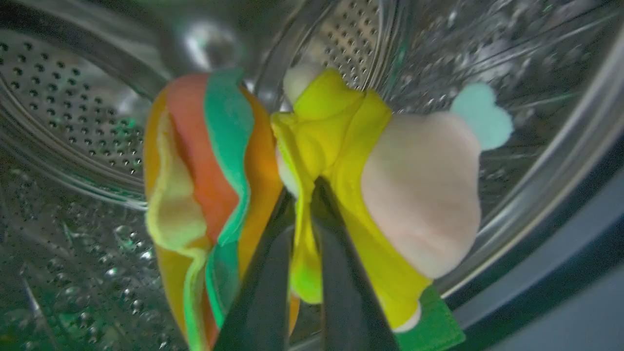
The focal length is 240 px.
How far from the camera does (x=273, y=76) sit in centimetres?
34.8

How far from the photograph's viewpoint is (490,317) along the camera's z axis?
131 mm

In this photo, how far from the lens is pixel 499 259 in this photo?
0.443 feet

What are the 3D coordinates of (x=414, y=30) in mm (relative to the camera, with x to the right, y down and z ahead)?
(149, -197, 333)

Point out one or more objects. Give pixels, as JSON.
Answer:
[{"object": "plush toy", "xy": [414, 185]}, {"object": "washing machine", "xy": [73, 97]}]

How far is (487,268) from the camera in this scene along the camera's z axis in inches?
5.49

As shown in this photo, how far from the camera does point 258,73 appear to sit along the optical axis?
0.34m

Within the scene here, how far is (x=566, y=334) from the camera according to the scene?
10.2 centimetres

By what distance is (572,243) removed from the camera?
0.351 ft

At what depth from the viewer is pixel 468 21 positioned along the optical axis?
0.28 m

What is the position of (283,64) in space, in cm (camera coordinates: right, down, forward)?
(-3.7, -15.1, 34.2)
